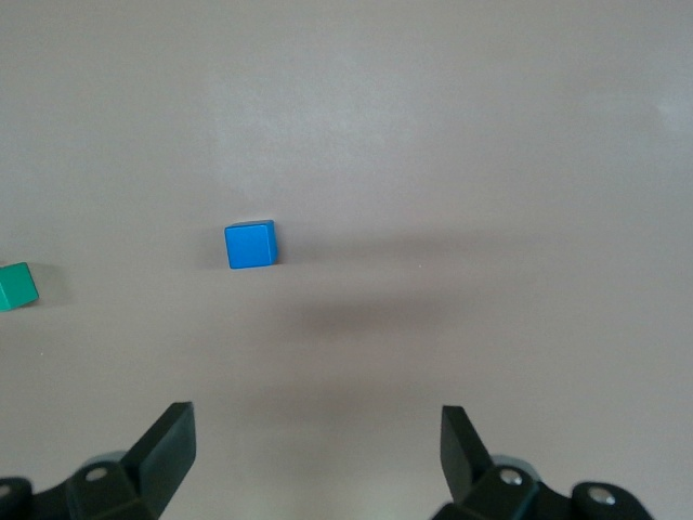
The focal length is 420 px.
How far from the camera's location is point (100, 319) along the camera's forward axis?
1.798 ft

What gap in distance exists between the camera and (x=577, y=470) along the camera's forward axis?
1.992 feet

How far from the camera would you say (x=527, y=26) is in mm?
485

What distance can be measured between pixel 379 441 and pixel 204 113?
492mm

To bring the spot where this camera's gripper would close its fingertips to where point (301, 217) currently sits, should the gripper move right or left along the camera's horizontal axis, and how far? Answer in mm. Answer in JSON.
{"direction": "left", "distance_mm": 49}

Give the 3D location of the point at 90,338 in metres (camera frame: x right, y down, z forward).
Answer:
(-0.345, 0.102, 0.553)

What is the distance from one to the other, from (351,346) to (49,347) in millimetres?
404

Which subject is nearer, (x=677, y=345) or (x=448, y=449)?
(x=448, y=449)

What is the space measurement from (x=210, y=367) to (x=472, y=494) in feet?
1.701

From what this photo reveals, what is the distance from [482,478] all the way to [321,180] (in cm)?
44.3

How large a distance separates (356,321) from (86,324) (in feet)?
1.175

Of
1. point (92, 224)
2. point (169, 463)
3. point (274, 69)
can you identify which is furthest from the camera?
point (92, 224)

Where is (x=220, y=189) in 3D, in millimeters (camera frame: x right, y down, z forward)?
(-159, -90, 517)

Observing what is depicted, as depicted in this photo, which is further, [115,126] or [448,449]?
[115,126]

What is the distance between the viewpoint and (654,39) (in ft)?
1.610

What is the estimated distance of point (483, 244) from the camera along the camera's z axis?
53.7 cm

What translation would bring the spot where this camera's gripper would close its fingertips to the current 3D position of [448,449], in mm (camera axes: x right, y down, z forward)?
(44, 2, -25)

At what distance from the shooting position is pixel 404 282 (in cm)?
54.5

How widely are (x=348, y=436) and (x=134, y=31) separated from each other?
578mm

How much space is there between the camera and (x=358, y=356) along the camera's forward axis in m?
0.565

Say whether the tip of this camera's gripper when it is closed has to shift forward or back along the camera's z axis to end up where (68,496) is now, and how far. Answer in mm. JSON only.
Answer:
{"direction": "back", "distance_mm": 60}

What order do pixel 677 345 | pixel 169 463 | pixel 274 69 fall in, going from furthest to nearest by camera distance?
1. pixel 677 345
2. pixel 274 69
3. pixel 169 463

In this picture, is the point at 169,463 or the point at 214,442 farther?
the point at 214,442

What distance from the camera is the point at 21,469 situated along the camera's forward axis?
0.590 meters

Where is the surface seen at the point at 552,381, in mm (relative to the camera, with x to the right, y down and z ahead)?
(282, 167, 578)

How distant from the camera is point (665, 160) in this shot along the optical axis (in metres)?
0.519

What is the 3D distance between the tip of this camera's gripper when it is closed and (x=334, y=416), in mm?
447
